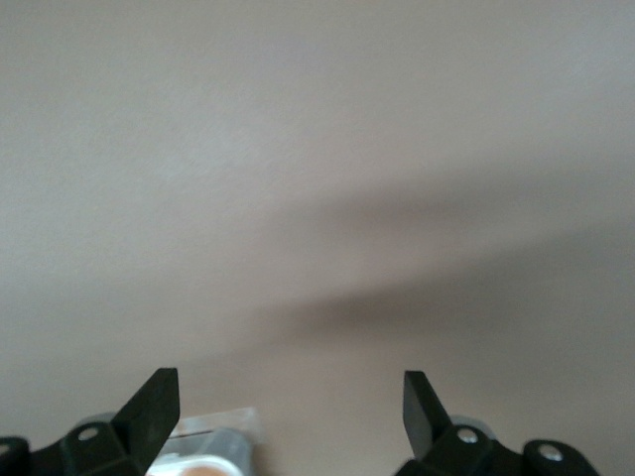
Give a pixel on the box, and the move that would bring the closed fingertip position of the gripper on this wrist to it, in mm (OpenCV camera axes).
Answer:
[213, 442], offset (-63, 83, 103)

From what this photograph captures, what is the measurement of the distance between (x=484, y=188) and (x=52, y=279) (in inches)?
11.85

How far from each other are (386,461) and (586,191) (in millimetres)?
232

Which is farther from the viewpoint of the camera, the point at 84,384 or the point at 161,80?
the point at 84,384

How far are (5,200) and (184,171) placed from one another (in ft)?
0.42

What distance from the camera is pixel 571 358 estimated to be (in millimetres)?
262

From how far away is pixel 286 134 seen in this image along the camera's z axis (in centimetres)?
24.5

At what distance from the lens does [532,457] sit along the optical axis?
0.10 meters

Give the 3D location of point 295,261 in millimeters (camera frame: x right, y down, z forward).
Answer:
(-17, 15, 258)

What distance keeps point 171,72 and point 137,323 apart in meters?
0.17

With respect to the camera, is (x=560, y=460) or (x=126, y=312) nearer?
(x=560, y=460)

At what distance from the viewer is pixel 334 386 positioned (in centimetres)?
27.3

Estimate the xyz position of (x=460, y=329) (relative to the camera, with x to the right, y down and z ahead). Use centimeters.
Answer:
(9.6, 6.2, 26.2)

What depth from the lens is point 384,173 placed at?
0.809 feet

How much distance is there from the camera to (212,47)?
238 mm

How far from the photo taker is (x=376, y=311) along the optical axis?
26.2 cm

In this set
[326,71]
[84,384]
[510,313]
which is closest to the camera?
[326,71]

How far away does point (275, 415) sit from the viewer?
0.913 feet
